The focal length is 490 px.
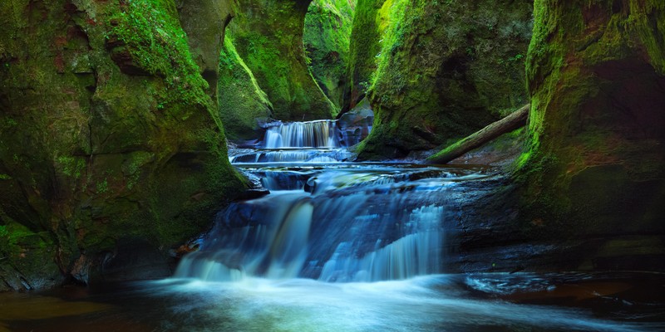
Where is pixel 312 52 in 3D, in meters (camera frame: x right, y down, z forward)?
(-1.28, -7.15, 31.17)

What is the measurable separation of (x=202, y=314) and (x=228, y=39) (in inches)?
656

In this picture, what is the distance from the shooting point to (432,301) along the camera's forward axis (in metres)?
4.24

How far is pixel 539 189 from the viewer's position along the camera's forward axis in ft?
16.5

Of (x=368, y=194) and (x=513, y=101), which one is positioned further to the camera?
(x=513, y=101)

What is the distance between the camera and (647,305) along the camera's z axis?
3.85 metres

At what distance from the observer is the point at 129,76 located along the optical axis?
16.8 feet

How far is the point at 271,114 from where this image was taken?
58.0 feet

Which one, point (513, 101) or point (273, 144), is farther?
point (273, 144)

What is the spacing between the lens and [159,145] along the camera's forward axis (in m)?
5.27

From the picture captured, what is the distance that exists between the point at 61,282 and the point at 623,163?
560cm

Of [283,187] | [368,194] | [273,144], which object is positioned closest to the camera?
[368,194]

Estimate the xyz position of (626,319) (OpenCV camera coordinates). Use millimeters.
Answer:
(2122, 1108, 3570)

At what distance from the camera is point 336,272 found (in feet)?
16.4

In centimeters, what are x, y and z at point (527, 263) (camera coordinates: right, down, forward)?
(192, 96, 488)

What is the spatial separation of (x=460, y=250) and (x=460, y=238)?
0.12m

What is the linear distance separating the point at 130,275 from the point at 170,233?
615 millimetres

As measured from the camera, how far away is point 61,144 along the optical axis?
15.6 ft

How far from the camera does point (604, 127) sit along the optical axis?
4902 mm

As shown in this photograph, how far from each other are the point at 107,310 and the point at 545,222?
4.13 metres

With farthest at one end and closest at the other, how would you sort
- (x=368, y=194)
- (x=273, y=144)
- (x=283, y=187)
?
(x=273, y=144), (x=283, y=187), (x=368, y=194)

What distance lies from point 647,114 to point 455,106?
20.4 ft
